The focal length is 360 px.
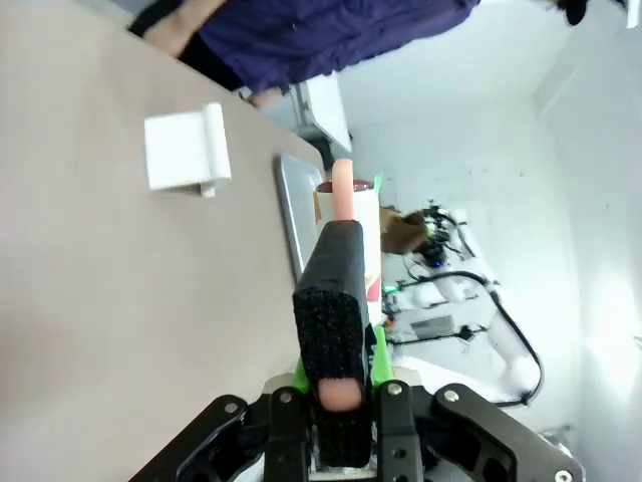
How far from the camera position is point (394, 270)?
12.151 feet

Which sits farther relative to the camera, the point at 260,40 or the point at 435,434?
the point at 260,40

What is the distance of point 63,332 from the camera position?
28.5cm

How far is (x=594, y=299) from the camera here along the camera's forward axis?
281.7 centimetres

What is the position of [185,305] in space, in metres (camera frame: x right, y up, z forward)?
(-0.198, -0.063, 0.475)

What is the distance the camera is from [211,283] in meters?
0.543

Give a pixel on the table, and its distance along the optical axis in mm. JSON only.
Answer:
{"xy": [81, 261], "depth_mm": 321}

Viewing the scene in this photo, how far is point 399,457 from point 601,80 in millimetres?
3004

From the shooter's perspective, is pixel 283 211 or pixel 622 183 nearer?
pixel 283 211

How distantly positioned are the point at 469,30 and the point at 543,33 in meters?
0.619

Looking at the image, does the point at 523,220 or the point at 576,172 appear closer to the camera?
the point at 576,172

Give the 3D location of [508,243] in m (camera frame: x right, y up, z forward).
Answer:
(2.017, 0.188, 3.719)

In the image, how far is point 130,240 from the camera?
1.303 feet

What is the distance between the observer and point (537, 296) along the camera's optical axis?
3.593 m

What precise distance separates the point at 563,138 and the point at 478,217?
1327 millimetres

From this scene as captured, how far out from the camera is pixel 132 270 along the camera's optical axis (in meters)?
0.394

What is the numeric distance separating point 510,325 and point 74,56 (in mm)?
1167

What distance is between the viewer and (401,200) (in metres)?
4.220
